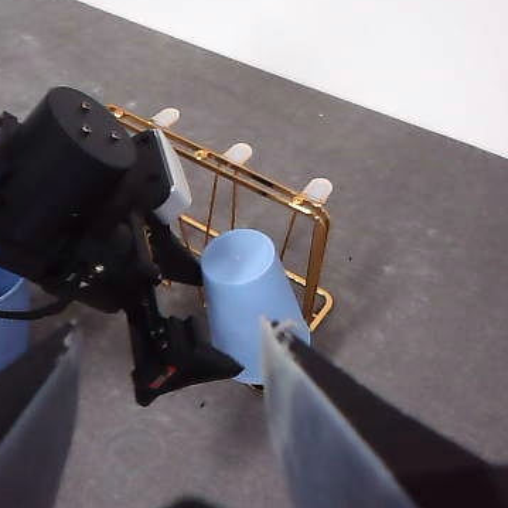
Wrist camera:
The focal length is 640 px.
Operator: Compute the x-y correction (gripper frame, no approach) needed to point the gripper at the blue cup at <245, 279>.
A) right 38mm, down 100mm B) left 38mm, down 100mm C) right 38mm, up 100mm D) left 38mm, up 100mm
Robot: A
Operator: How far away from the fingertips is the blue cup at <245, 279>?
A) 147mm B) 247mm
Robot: B
